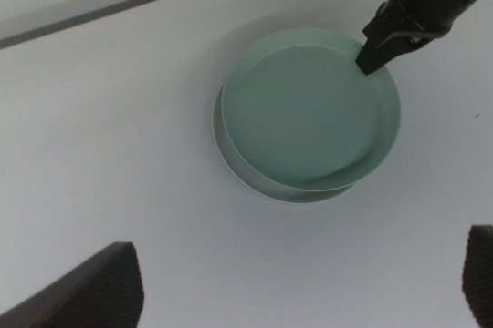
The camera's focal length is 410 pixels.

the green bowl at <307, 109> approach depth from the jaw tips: 37.7 cm
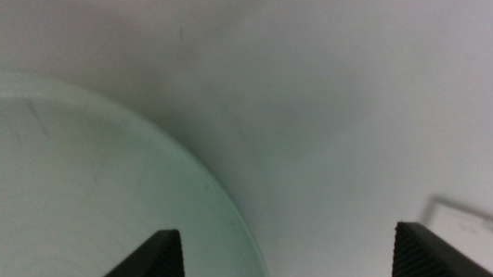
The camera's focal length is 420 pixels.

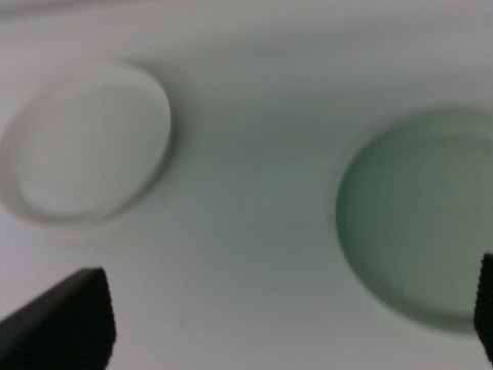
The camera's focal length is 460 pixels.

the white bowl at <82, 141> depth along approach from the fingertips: 35.6 cm
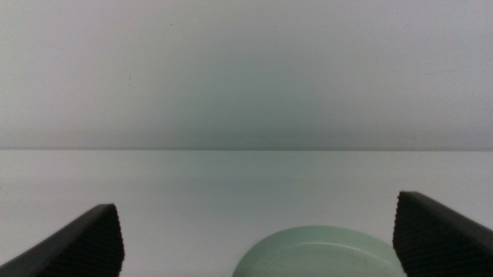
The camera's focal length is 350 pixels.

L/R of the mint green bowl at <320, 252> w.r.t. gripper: Right
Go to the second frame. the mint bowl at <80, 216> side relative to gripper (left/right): Left
